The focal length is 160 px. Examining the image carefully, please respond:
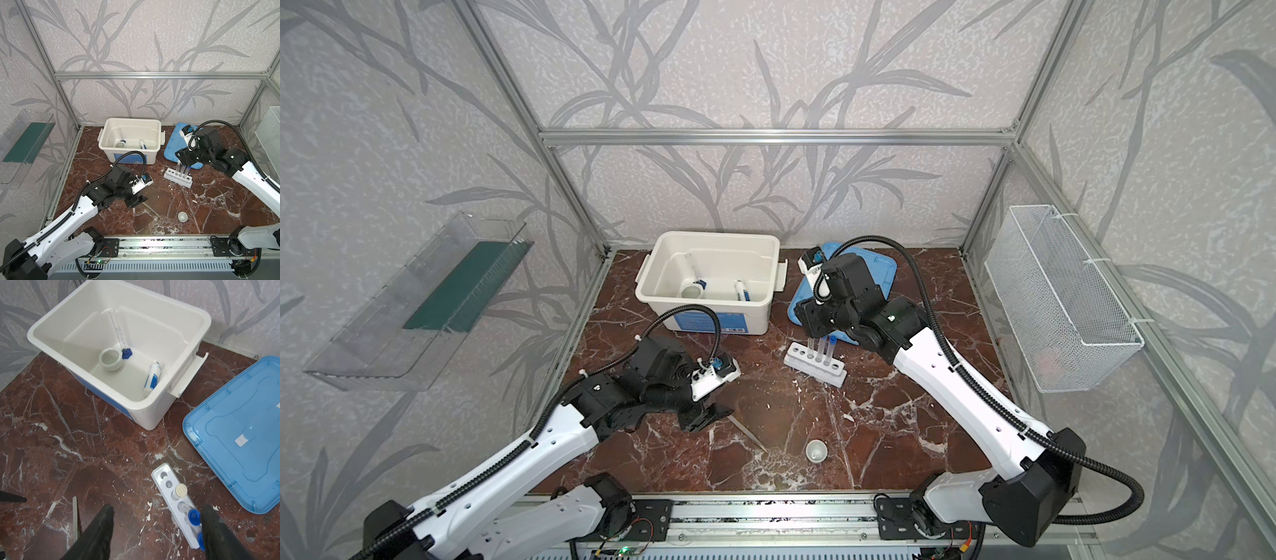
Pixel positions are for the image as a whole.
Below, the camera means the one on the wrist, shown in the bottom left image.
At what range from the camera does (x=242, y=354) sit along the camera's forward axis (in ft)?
1.471

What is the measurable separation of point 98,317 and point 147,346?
0.498ft

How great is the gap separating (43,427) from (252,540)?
22.05 inches

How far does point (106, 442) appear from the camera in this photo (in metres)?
0.420

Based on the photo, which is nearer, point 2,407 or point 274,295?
point 274,295

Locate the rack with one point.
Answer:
[163,474]

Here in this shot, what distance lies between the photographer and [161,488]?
30.7 cm

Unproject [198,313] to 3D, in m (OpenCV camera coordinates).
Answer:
(0.114, -0.191, 0.294)

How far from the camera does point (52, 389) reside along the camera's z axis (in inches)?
20.56

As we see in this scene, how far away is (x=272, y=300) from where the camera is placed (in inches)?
13.51

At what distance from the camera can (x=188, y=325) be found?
0.327m

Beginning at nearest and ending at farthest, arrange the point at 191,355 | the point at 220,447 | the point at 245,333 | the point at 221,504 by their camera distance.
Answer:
the point at 191,355
the point at 221,504
the point at 220,447
the point at 245,333

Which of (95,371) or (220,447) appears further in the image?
(95,371)

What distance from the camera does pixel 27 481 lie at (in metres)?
0.422

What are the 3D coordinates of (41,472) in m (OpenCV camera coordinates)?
(-0.245, 0.124, 0.424)

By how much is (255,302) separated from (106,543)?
0.532 metres

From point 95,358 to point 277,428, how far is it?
0.526 metres

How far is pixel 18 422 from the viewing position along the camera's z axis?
1.632 feet
